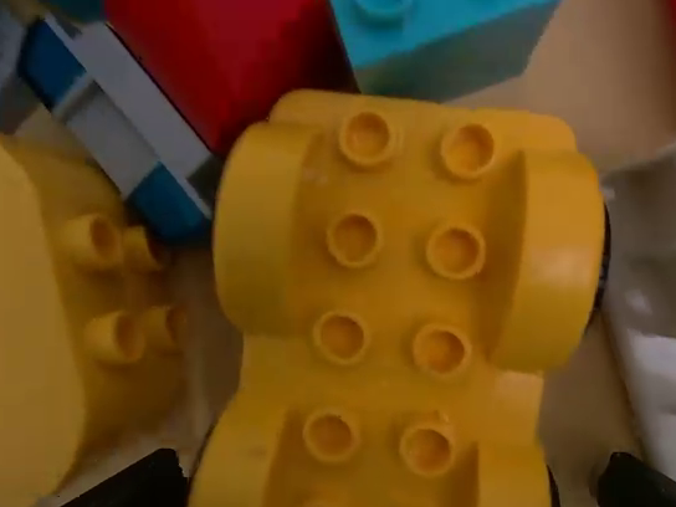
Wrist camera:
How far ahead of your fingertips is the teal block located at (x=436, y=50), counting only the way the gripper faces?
Roughly 13 mm
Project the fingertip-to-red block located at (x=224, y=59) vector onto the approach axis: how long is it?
Roughly 17 mm
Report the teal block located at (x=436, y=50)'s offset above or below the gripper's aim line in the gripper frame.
Up: 75 mm
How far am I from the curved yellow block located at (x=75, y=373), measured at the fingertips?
Roughly 58 mm
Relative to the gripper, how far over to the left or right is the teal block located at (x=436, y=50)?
Right: 7 mm
